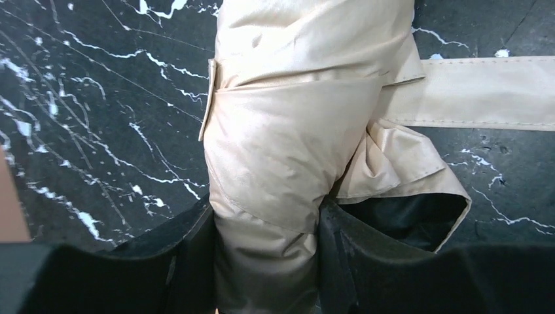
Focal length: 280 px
Which of the long tan strap seen at (490,93) or the beige umbrella seen at (321,86) is nearest the gripper's fingertips?
Answer:
The beige umbrella
